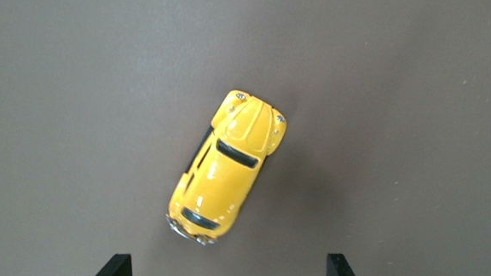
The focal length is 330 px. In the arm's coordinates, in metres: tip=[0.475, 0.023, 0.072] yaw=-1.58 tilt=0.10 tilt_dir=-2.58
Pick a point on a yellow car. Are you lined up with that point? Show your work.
Yellow car: at (226, 167)
Where the gripper would land: (230, 217)
Error right in the picture ~ -0.001 m
Error up in the picture ~ 0.034 m
Picture right, in the arm's axes = (cos(yaw), sin(yaw)) = (cos(-1.58), sin(-1.58)) = (-0.009, -1.000)
Picture up, in the arm's axes = (-sin(yaw), cos(yaw)) = (1.000, -0.009)
Move = error right * picture right + error up * picture up = -0.001 * (-0.009, -1.000) + 0.034 * (1.000, -0.009) = (0.034, 0.001) m
New position = tip + move = (0.475, 0.023) + (0.034, 0.001) = (0.509, 0.024) m
Length of the move = sqrt(0.034**2 + 0.001**2) = 0.034 m
Lined up (within 0.02 m)? 0.034 >= 0.02, so no
